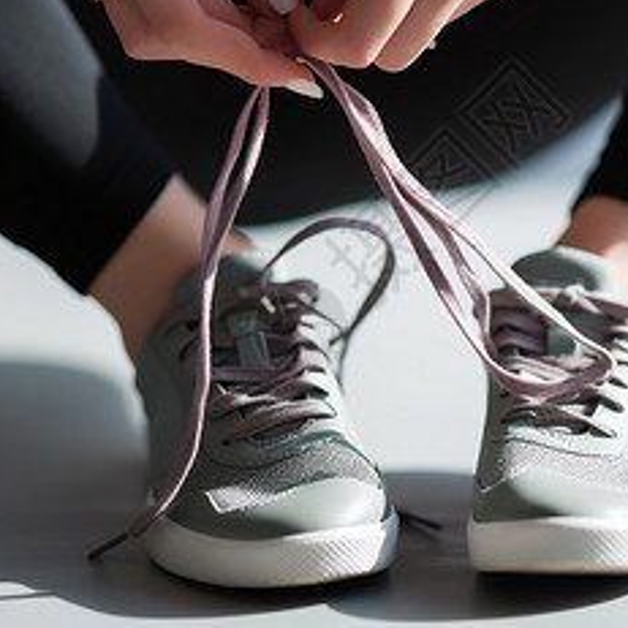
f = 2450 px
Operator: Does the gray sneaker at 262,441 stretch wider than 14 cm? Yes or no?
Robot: No.
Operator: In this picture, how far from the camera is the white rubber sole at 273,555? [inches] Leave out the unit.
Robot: 38.9
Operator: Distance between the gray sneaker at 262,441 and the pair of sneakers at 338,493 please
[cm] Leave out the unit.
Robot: 5.4
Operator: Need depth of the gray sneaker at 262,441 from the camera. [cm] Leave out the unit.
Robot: 104.5
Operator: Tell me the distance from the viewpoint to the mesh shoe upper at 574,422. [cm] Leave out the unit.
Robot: 105.5
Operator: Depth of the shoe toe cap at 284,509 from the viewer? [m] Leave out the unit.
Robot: 0.997
